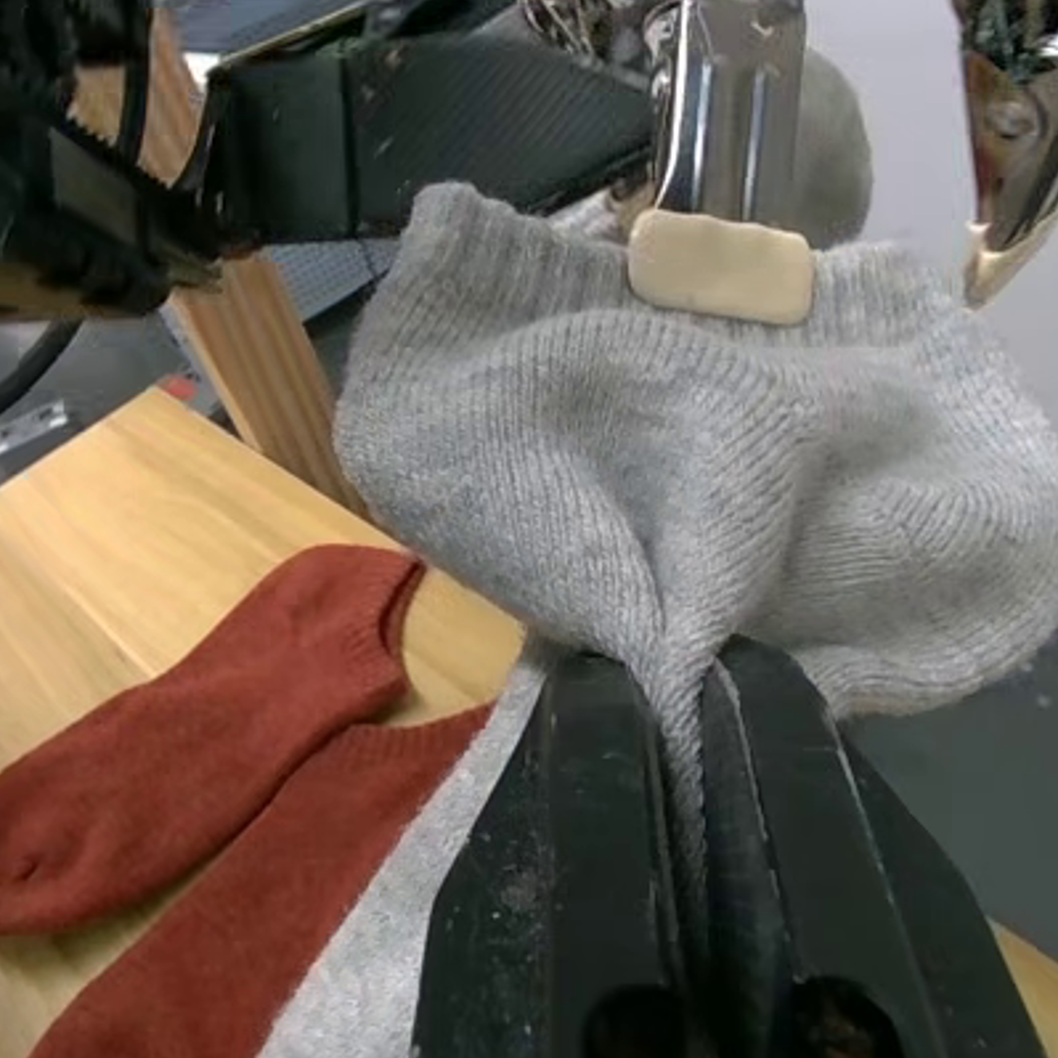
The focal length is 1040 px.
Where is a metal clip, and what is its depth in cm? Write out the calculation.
Location: (738, 41)
Edges: (672, 61), (799, 75)
Size in pixels = √((799 - 672)² + (75 - 61)²) = 128 px
Actual size ≈ 1.4 cm
Distance from the camera = focal length · actual size / size in pixels = 1040 · 1.4 / 128 = 11.4 cm
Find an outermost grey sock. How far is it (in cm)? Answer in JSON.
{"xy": [844, 491], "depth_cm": 10.6}
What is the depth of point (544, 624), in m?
0.096
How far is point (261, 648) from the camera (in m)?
0.382
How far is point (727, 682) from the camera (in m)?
0.083
